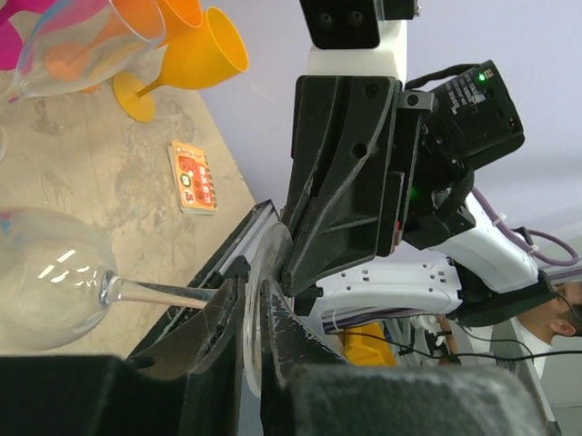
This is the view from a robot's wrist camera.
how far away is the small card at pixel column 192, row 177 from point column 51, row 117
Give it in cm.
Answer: The distance is about 21.9 centimeters.
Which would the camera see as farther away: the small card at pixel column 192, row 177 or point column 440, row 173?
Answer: I'd go with the small card at pixel column 192, row 177.
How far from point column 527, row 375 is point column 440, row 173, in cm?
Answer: Somewhere around 53.1 centimeters.
